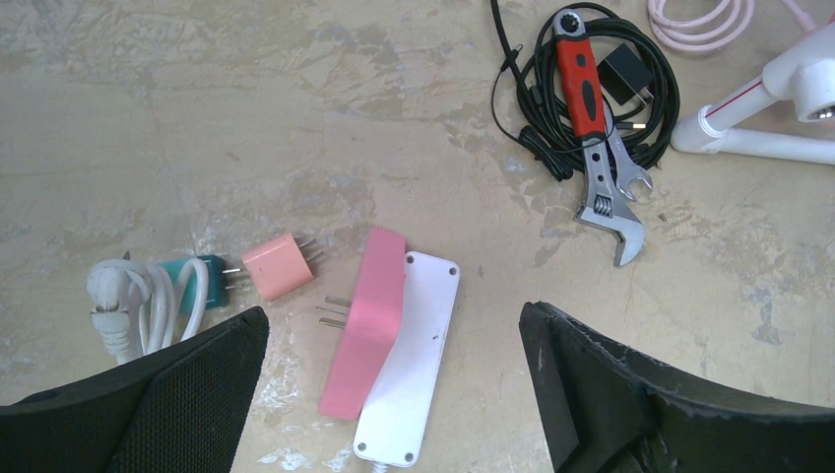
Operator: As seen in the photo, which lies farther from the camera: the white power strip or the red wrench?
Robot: the red wrench
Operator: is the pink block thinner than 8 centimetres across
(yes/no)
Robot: yes
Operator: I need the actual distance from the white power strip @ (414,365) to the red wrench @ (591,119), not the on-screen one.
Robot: 28.0 centimetres
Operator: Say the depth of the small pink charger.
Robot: 32.5 centimetres
